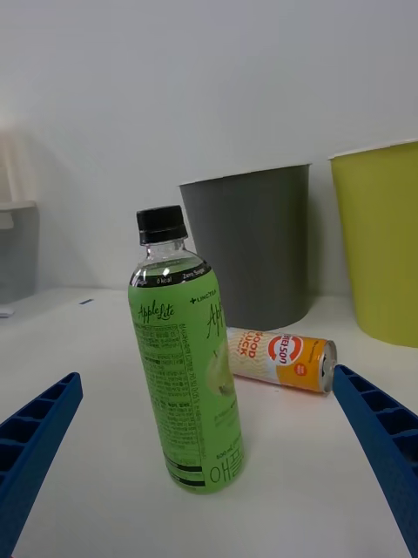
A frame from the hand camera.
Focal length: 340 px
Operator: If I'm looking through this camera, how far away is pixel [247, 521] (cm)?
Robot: 22.4 cm
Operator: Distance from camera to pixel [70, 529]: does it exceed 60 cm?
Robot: No
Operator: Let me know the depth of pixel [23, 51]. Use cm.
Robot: 81.2 cm
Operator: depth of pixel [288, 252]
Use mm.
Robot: 487 mm
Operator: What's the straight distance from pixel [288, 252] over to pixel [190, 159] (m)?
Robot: 0.309 m
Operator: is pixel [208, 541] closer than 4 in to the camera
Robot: No
